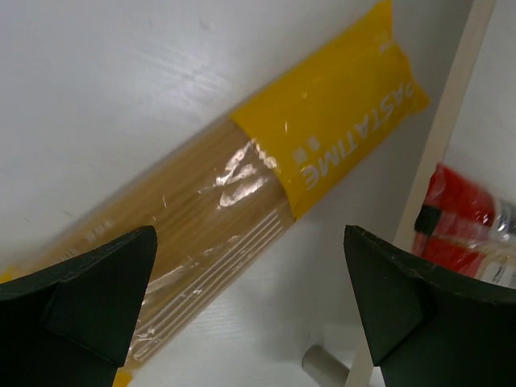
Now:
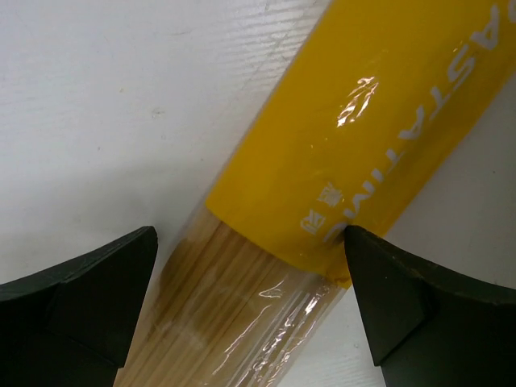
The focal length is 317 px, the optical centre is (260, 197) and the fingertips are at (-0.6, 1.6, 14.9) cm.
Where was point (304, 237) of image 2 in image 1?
[292, 163]
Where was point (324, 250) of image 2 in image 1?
[300, 182]
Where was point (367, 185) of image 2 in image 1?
[333, 150]
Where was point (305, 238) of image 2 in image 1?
[293, 164]
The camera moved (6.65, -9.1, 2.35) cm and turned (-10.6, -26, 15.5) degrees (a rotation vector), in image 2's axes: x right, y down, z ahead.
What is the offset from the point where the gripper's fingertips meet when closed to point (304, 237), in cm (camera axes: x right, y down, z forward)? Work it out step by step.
In image 1: (292, 163)
Lens distortion: small
Corrected for the turn = (292, 163) rotated by (10.6, 26, -15.5) degrees = (437, 59)
Shift in y = 59 − 237 = -178 px
Pixels from centre = 59 − 197 = -138 px
Depth = (focal length × move down − pixels from centre × move ahead) ÷ shift = (317 × (-9.1) − (-138) × 2.35) ÷ (-178) = (-2884.7 − (-324.3)) ÷ (-178) = -2560.4 ÷ (-178) = 14.4 cm
Right of the camera = (x − centre x) × depth ÷ focal length = (304 − 260) × 14.4 ÷ 317 = 2.0 cm
Down from the camera = (y − centre y) × depth ÷ focal length = (237 − 197) × 14.4 ÷ 317 = 1.8 cm
From the fingertips = (right, down, depth) − fingertips = (2.0, 1.8, 14.4) − (-0.6, 1.6, 14.9) = (2.6, 0.2, -0.5) cm
If I closed now, would that point be between the fingertips? maybe
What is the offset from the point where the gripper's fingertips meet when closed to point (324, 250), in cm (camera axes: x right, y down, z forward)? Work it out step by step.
In image 1: (300, 182)
Lens distortion: small
Corrected for the turn = (300, 182) rotated by (10.6, 26, -15.5) degrees = (454, 78)
Shift in y = 78 − 250 = -172 px
Pixels from centre = 78 − 197 = -119 px
Depth = (focal length × move down − pixels from centre × move ahead) ÷ shift = (317 × (-9.1) − (-119) × 2.35) ÷ (-172) = (-2884.7 − (-279.65)) ÷ (-172) = -2605.05 ÷ (-172) = 15.1 cm
Right of the camera = (x − centre x) × depth ÷ focal length = (324 − 260) × 15.1 ÷ 317 = 3.0 cm
Down from the camera = (y − centre y) × depth ÷ focal length = (250 − 197) × 15.1 ÷ 317 = 2.5 cm
From the fingertips = (right, down, depth) − fingertips = (3.0, 2.5, 15.1) − (-0.6, 1.6, 14.9) = (3.6, 0.9, 0.2) cm
If I closed now, would that point be between the fingertips? maybe
